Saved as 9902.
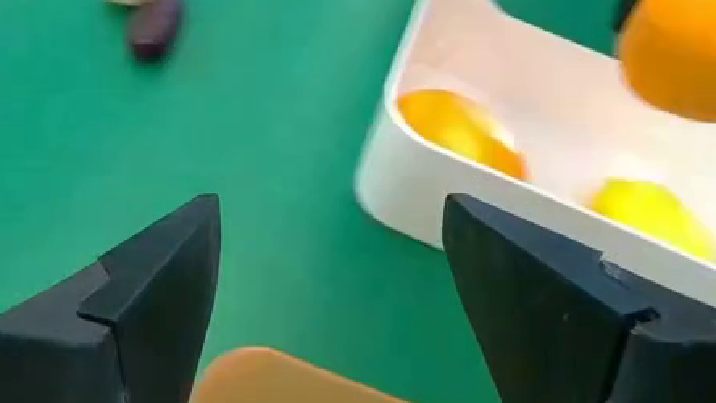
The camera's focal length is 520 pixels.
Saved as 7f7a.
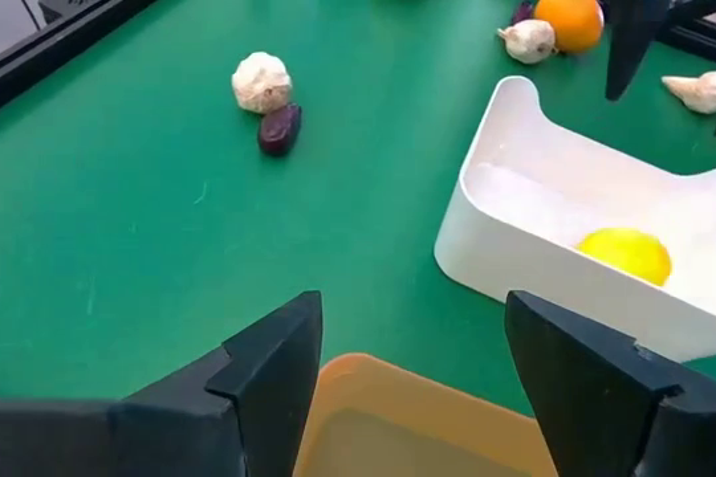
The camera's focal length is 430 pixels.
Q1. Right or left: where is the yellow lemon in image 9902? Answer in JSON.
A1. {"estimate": "right"}

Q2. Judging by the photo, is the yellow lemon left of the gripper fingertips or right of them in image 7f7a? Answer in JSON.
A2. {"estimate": "right"}

